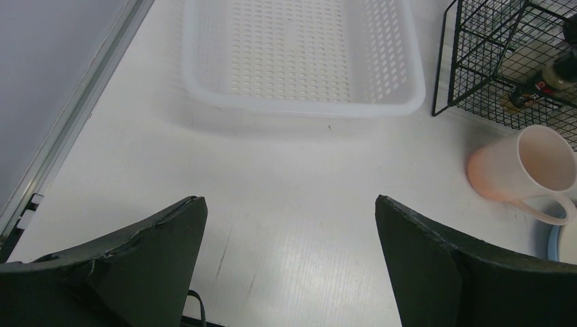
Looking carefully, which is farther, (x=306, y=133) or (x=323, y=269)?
(x=306, y=133)

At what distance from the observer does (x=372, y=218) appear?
0.389 m

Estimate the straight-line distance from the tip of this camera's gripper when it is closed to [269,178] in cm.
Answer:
23.7

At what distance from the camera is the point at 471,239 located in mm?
86

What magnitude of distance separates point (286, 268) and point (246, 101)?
202 mm

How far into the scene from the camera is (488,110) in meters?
0.465

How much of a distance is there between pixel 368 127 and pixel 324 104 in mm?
153

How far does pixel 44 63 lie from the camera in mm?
415

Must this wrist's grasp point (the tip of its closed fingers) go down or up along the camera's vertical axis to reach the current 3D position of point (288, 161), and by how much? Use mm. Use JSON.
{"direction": "up", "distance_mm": 28}

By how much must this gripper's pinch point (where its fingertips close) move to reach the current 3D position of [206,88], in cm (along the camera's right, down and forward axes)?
(-7.5, -9.6, 13.7)

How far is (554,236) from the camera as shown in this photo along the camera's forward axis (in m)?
0.394

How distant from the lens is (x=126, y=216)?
34.8 centimetres

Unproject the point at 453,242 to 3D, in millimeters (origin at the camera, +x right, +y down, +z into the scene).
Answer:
(49, 21, 82)

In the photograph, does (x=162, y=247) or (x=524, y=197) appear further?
(x=524, y=197)

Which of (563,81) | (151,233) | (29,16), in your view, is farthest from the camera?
(29,16)

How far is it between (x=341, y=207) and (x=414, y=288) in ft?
0.953

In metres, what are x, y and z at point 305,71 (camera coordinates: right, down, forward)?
(0.032, -0.144, 0.433)

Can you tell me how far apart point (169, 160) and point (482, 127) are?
47.7cm

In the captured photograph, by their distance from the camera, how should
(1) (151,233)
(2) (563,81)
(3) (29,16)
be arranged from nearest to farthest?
(1) (151,233)
(2) (563,81)
(3) (29,16)

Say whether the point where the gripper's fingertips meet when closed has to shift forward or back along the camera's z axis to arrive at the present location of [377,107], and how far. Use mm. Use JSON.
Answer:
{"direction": "forward", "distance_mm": 162}

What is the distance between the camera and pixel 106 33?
1.447ft

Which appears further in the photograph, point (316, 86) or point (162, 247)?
point (316, 86)

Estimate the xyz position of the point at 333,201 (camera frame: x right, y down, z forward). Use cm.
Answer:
(6.5, 4.4, 38.9)

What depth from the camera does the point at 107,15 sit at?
452 millimetres

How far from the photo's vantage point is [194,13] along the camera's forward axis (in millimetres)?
304

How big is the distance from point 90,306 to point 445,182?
45.2cm

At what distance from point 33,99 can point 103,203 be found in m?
0.188
